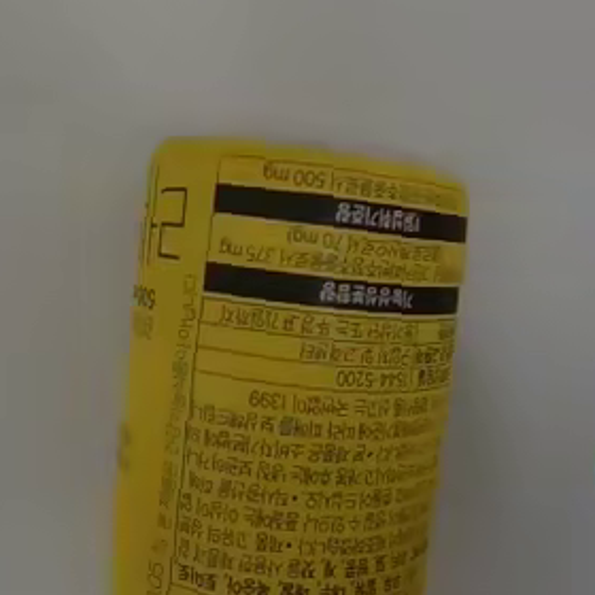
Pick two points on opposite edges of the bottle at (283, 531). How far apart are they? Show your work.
Physical span ≈ 5.7 cm
Edge pixels: (116, 513), (427, 547)
Span in the image = √((427 - 116)² + (547 - 513)²) = 313 px
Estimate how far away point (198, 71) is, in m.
0.197
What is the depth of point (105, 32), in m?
0.199
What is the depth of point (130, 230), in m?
0.197
